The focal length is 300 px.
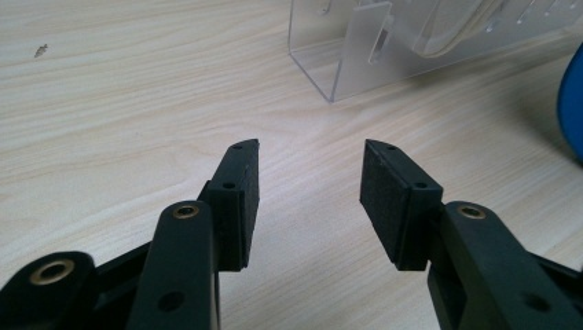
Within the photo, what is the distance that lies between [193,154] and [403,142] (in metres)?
0.13

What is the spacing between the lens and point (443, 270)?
7.4 cm

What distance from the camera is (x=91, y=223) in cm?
14.7

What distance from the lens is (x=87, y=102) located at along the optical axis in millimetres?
192

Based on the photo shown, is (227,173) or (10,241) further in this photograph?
(10,241)

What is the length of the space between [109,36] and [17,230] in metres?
0.16

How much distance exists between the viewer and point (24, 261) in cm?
13.4

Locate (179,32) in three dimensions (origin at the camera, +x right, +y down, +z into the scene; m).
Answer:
(-0.092, -0.109, 0.244)

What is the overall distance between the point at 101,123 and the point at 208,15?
139 millimetres

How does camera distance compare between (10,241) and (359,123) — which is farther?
(359,123)

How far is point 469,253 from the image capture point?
5.9 centimetres

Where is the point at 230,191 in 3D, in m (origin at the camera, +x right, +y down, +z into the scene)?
(-0.016, 0.007, 0.077)

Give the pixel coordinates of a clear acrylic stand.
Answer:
[356,65]

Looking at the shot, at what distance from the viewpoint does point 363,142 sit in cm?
19.3

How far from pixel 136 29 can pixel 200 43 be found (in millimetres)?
54

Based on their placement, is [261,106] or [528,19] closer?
[261,106]

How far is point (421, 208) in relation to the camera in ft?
0.26

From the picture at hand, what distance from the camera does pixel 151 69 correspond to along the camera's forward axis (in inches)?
8.50
